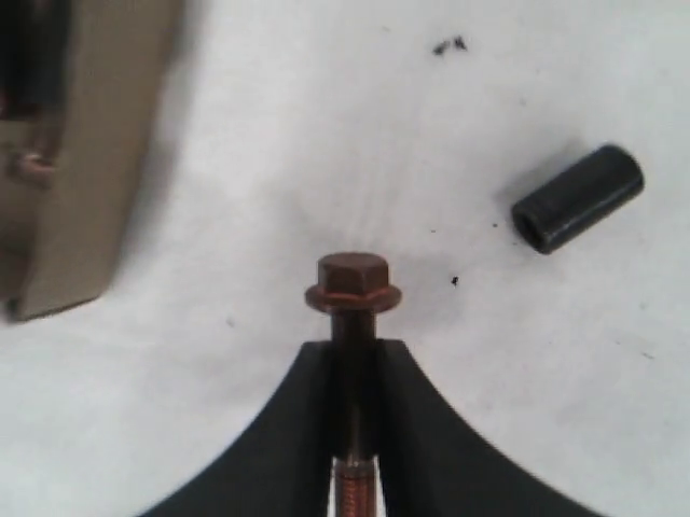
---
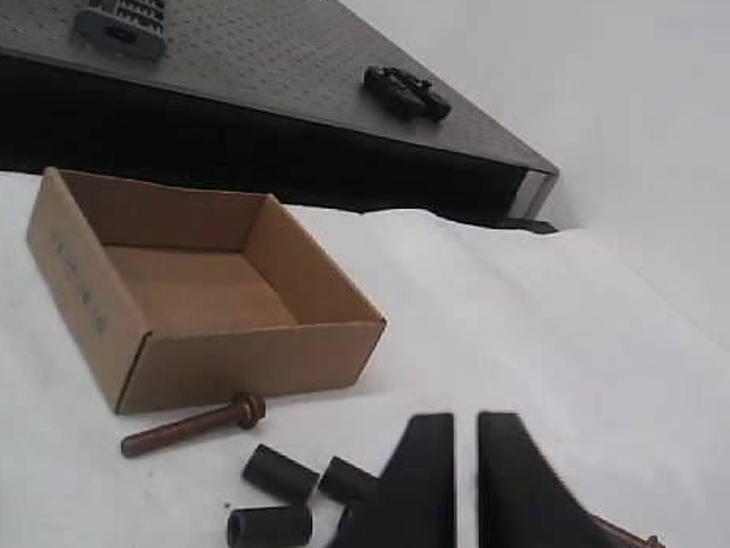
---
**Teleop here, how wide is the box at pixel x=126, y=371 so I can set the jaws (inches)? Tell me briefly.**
About 7.2 inches.

